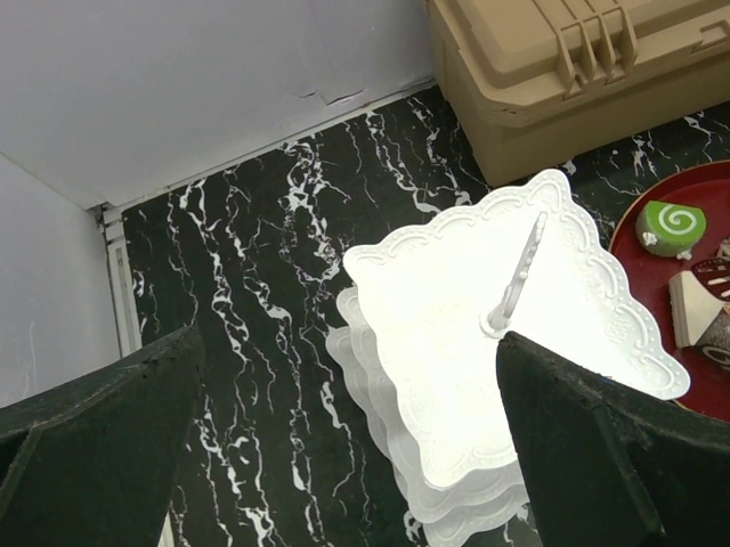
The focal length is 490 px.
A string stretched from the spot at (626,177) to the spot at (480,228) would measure 37 cm.
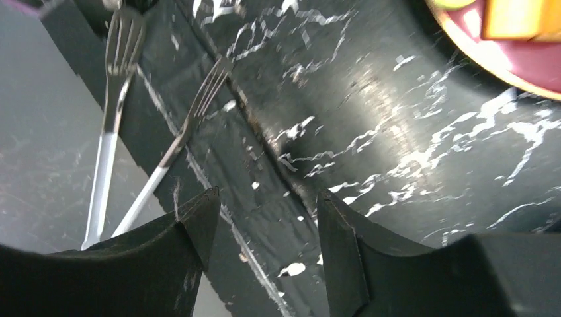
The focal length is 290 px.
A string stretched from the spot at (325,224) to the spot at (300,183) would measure 14 cm.
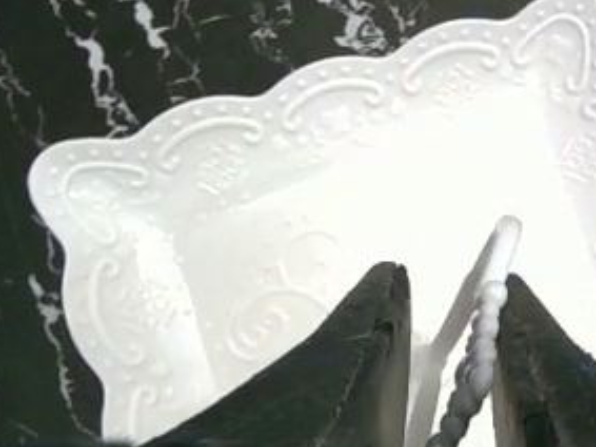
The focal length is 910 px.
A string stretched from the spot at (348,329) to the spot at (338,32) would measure 40 cm.
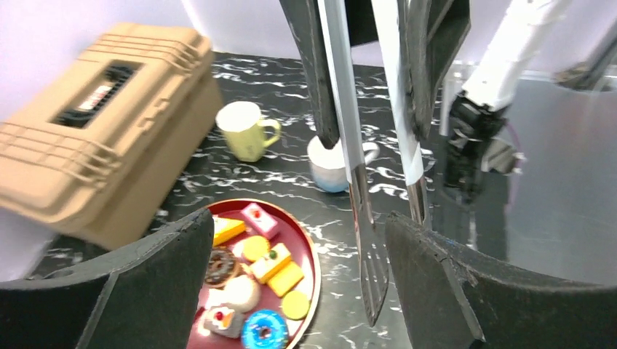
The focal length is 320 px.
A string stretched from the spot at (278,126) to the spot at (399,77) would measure 51 cm.
